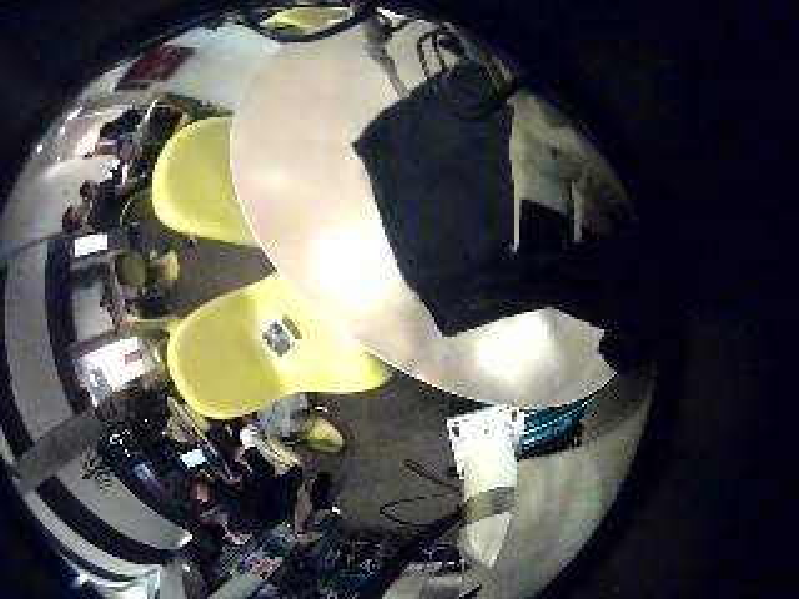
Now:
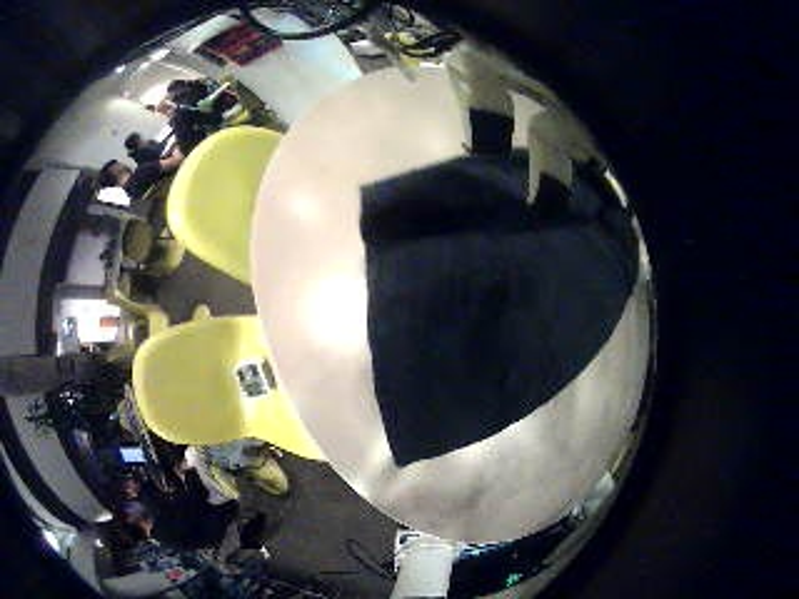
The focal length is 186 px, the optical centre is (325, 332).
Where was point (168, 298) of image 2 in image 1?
[179, 307]
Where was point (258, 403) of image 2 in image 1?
[290, 356]
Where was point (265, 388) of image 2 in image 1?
[292, 340]
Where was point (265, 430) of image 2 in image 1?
[305, 380]
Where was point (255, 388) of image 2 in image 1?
[283, 345]
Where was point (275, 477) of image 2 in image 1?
[328, 435]
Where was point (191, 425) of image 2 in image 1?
[234, 397]
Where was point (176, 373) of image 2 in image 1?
[208, 353]
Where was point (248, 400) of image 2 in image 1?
[279, 359]
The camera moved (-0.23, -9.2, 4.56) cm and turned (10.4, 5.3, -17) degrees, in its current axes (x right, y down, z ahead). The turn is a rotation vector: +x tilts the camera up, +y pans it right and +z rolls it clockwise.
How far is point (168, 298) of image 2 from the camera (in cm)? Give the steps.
Match in image 1: (179, 307)
Lens distortion: too large to triangulate
Estimated depth ≈ 212.3 cm
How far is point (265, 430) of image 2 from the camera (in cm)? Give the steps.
Match in image 1: (305, 380)
Lens distortion: too large to triangulate
Estimated depth ≈ 65.1 cm
